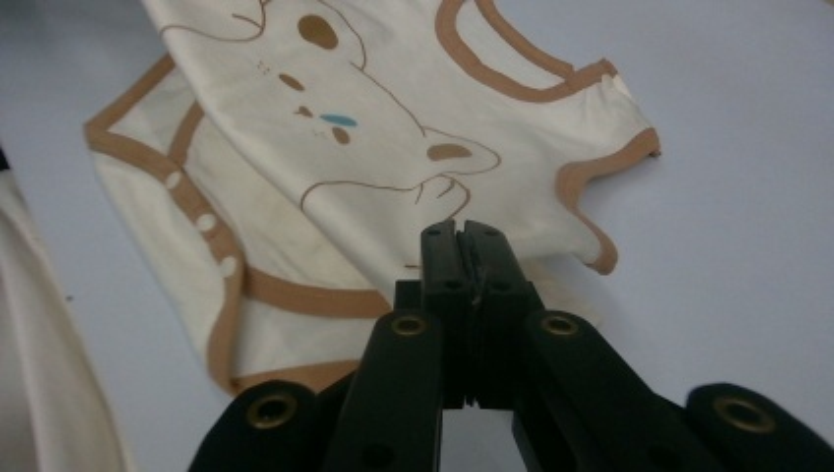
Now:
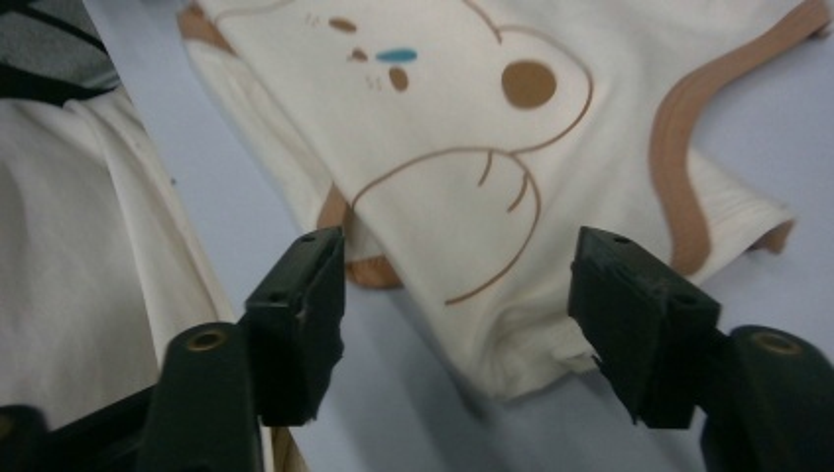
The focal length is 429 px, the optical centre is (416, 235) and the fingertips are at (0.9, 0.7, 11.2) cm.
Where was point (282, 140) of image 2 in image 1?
[181, 258]
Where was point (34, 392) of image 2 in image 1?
out of view
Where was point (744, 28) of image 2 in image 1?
[607, 143]
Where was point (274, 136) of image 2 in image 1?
[174, 254]
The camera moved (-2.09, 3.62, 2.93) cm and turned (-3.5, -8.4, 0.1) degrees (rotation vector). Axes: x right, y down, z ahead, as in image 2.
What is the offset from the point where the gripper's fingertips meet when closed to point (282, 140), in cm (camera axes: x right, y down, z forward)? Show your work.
Match in image 1: (181, 258)
Lens distortion: small
Without the rotation = (181, 258) rotated by (3.5, 8.4, -0.1) degrees = (257, 231)
Parallax in y = 231 - 140 = 91 px
Pixels from centre = 231 - 235 = -4 px
Depth = (focal length * move down - pixels from centre * move ahead) / parallax = (429 * 3.62 - (-4) * 2.93) / 91 = (1552.98 - (-11.72)) / 91 = 1564.7 / 91 = 17.2 cm
Right of the camera = (x - centre x) * depth / focal length = (282 - 416) * 17.2 / 429 = -5.4 cm
Down from the camera = (y - centre y) * depth / focal length = (140 - 235) * 17.2 / 429 = -3.8 cm
Offset = (right, down, depth) - fingertips = (-5.4, -3.8, 17.2) - (0.9, 0.7, 11.2) = (-6.3, -4.5, 6.0) cm
If I closed now, would that point be between the fingertips? no
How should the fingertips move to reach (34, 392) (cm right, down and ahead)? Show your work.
Match in image 1: out of view, so can't triangulate
Depth ~ 12.9 cm
Right of the camera = (x - centre x) * depth / focal length = (34 - 416) * 12.9 / 429 = -11.5 cm
Down from the camera = (y - centre y) * depth / focal length = (392 - 235) * 12.9 / 429 = 4.7 cm
Offset = (right, down, depth) - fingertips = (-11.5, 4.7, 12.9) - (0.9, 0.7, 11.2) = (-12.4, 4.0, 1.7) cm
If I closed now, would that point be between the fingertips? no
